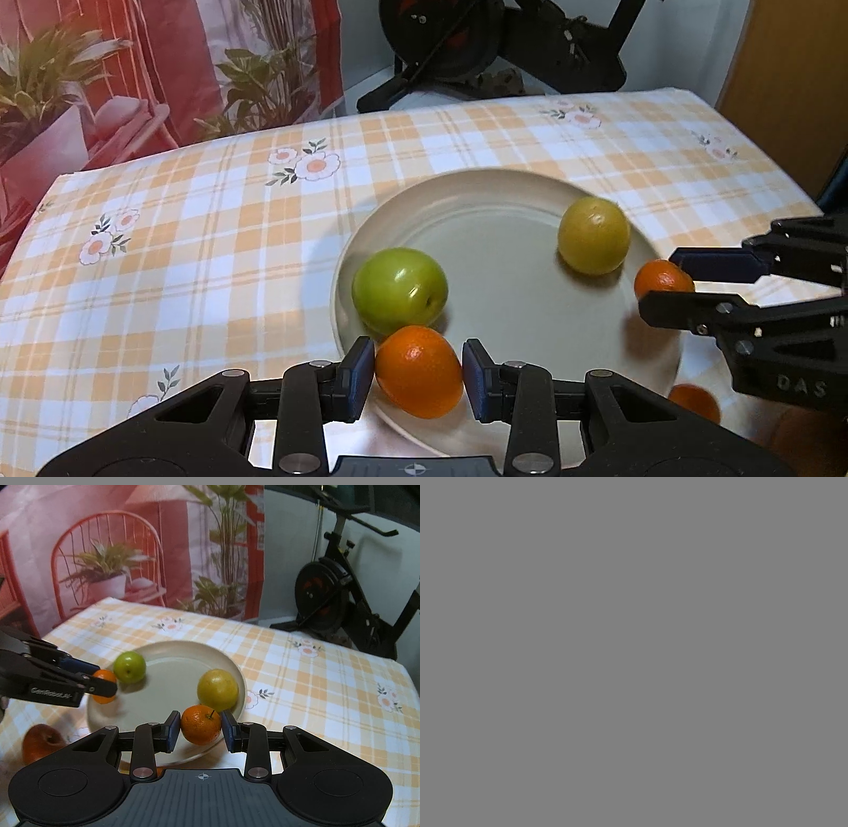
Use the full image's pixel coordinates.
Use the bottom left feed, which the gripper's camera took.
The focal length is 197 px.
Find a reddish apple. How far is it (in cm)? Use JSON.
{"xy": [42, 743], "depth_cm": 13.6}
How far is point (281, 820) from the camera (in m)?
0.035
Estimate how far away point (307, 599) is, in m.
1.109
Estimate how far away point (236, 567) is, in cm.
78.4
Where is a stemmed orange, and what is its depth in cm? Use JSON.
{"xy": [201, 726], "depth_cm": 13.3}
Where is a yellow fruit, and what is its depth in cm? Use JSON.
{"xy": [218, 690], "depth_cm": 20.1}
